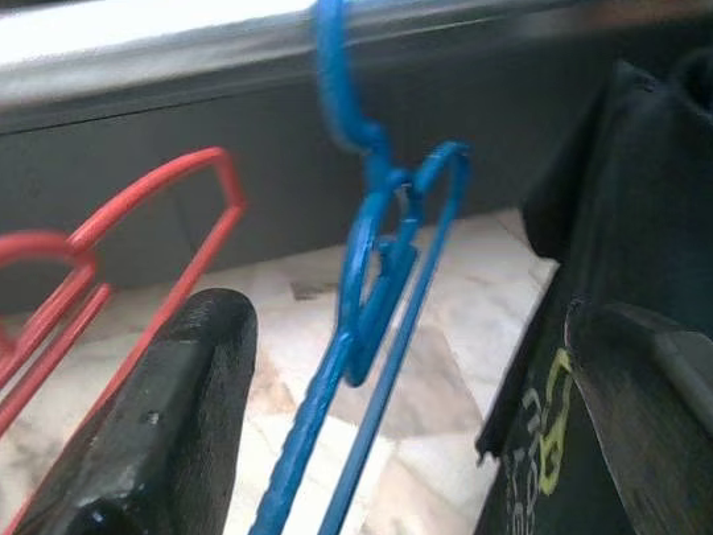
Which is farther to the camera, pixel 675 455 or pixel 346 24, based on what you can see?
pixel 346 24

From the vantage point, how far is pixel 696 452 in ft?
0.22

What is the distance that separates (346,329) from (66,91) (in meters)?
0.10

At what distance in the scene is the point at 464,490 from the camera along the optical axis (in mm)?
853

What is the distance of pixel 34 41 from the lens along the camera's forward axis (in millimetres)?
134

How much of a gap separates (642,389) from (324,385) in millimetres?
61

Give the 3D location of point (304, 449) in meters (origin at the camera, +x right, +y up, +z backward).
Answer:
(-0.010, -0.035, -0.102)

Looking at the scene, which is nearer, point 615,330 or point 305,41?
point 615,330

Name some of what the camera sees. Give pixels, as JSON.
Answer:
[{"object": "blue hanger", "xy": [380, 291]}]

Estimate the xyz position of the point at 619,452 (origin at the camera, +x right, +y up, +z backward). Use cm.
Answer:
(4.2, -2.9, -8.4)

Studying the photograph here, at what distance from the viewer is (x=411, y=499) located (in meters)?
0.85

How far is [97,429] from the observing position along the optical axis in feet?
0.20

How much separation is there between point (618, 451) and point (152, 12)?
141 millimetres

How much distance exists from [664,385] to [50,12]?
0.16 meters

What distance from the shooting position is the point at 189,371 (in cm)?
6.9

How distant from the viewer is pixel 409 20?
5.51 inches

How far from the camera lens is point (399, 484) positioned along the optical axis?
2.843 ft

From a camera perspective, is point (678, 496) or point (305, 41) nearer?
point (678, 496)
